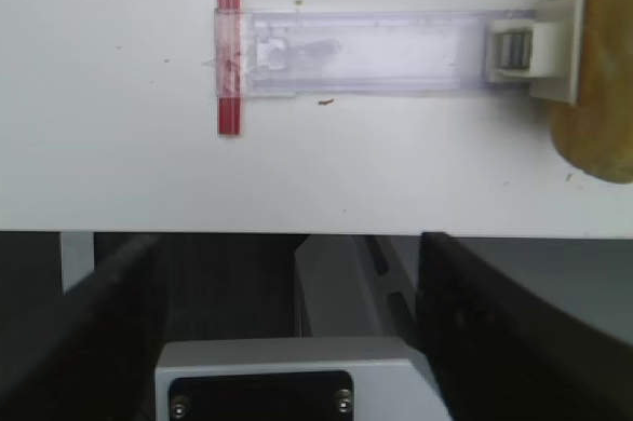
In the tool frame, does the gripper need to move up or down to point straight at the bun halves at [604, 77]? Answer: up
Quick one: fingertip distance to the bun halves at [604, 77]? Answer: 12.5 centimeters
